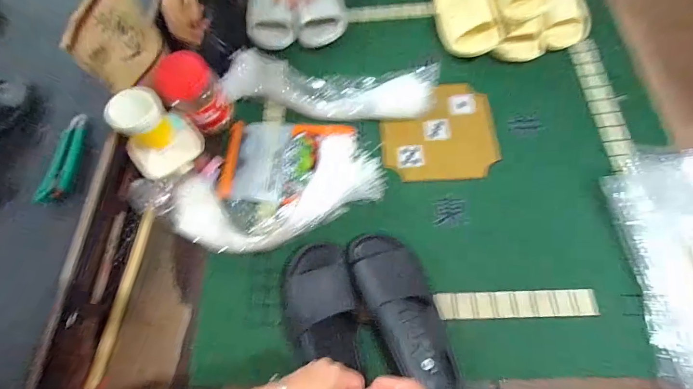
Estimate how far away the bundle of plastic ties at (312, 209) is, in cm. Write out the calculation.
Opposite edges: (172, 225), (380, 164)
Actual span ≈ 38.6 cm
Span in pixels = √((380 − 172)² + (225 − 164)²) = 217 px
Focal length ≈ 320 px
Depth = focal length × actual span ÷ span in pixels = 320 × 38.6 ÷ 217 = 56.9 cm
